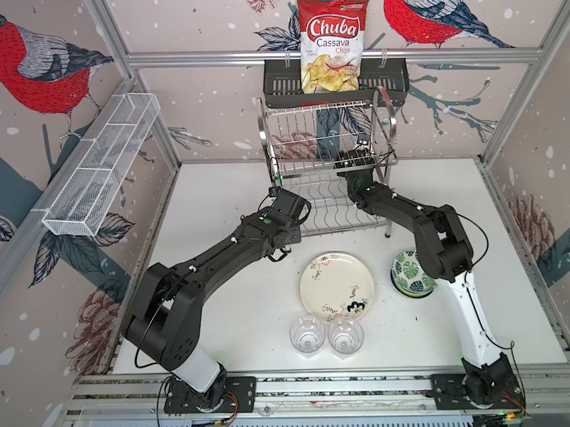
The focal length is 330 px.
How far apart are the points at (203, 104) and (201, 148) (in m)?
0.20
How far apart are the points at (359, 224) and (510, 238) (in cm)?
48.7
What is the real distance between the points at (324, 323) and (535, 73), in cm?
94.5
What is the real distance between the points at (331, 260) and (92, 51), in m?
0.84
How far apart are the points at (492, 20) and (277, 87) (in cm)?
62.6
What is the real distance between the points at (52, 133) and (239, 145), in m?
0.60
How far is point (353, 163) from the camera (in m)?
0.85
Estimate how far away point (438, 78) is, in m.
1.03
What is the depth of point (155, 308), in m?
0.48
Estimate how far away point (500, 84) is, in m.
1.04
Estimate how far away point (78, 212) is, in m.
0.70
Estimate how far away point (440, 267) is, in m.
0.63
